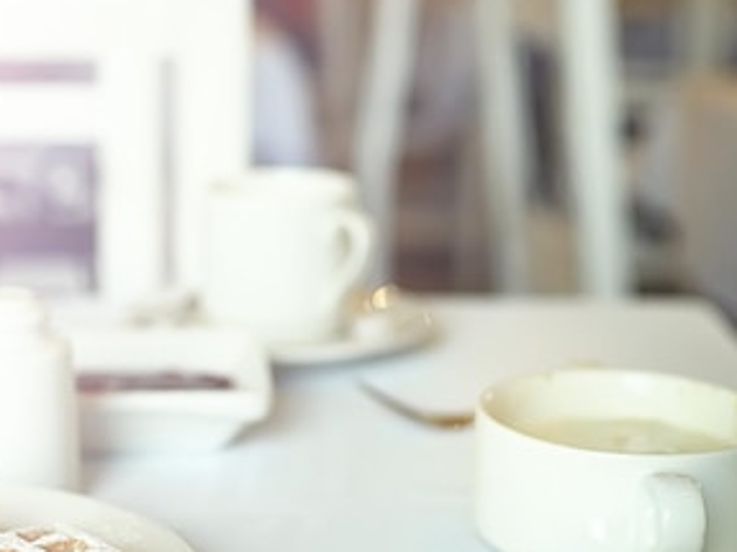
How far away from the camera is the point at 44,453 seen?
549 mm

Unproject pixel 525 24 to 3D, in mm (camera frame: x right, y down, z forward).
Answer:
(177, -285, 1830)

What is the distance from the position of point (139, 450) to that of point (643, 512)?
0.22 metres

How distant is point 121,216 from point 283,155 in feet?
4.66

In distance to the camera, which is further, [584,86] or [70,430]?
[584,86]

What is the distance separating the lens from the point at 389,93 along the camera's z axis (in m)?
2.39

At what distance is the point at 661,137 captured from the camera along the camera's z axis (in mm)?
2301

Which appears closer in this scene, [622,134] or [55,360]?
[55,360]

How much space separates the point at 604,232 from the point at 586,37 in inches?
7.6

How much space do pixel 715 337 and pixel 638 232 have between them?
5.07 ft

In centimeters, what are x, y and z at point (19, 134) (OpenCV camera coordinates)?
(-22, -9, 100)

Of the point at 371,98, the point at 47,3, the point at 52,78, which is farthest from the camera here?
the point at 371,98

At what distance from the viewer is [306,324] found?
2.46 ft

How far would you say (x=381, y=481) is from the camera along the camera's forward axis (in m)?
0.59

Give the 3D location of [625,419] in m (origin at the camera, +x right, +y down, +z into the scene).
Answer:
(0.09, 0.05, 0.57)

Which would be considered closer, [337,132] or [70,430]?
[70,430]

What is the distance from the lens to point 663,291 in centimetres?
231

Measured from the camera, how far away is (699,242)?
2.07 metres

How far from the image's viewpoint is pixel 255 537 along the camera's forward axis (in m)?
0.53

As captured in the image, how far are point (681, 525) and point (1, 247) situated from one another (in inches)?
50.5

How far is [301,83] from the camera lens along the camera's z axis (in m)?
2.57

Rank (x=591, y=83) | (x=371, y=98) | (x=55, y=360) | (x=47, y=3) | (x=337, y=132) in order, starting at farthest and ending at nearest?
1. (x=337, y=132)
2. (x=371, y=98)
3. (x=591, y=83)
4. (x=47, y=3)
5. (x=55, y=360)

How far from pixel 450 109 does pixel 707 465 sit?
273 centimetres
